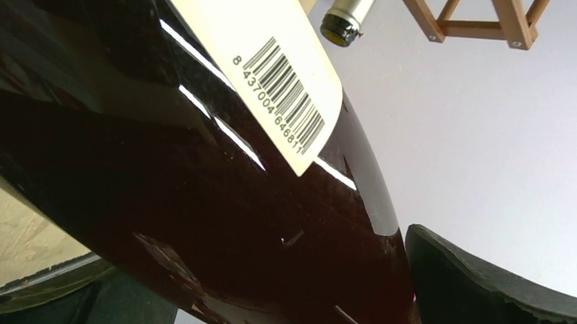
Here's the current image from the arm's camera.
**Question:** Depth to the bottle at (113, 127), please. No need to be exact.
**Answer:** The depth is 6 centimeters.

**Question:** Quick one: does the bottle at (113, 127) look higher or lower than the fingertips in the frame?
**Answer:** The bottle at (113, 127) is higher in the frame.

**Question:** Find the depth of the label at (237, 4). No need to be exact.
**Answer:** Its depth is about 6 centimeters.

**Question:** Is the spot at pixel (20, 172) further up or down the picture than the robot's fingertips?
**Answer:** The spot at pixel (20, 172) is further up in the picture.

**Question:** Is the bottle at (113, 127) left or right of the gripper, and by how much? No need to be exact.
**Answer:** Maybe 3 centimeters left.

